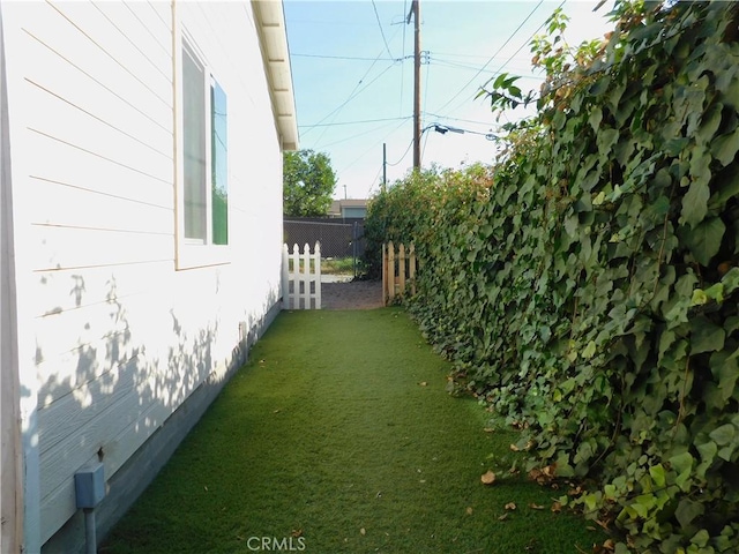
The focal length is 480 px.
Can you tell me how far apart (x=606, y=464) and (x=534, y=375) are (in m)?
1.00

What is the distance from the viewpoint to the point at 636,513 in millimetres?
1825

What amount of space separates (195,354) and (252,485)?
4.26 feet

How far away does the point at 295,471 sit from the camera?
293 cm

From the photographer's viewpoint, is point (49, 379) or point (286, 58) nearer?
point (49, 379)

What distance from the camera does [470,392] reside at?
4.31m

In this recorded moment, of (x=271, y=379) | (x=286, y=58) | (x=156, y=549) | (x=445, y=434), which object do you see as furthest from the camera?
(x=286, y=58)

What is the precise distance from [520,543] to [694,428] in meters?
0.98

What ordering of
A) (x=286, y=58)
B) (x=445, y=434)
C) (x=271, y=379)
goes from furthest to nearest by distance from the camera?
(x=286, y=58) > (x=271, y=379) > (x=445, y=434)

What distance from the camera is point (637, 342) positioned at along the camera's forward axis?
6.24ft

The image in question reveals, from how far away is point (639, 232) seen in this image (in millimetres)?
1951

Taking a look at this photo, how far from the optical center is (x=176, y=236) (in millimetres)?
3268

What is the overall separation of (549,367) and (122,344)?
2430 mm

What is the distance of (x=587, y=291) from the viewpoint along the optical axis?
245 centimetres

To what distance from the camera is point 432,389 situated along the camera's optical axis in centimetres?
444

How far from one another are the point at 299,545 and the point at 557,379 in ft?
5.75

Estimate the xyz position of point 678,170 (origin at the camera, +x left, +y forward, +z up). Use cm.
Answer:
(-112, 174, 39)

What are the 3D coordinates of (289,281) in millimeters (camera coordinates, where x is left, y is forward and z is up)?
(1729, 10289, -87)

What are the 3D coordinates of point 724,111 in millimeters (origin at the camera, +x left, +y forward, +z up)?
(-1164, 1565, 543)

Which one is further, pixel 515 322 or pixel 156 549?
pixel 515 322

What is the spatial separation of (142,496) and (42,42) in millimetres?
2248

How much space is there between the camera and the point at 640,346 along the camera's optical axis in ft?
6.32
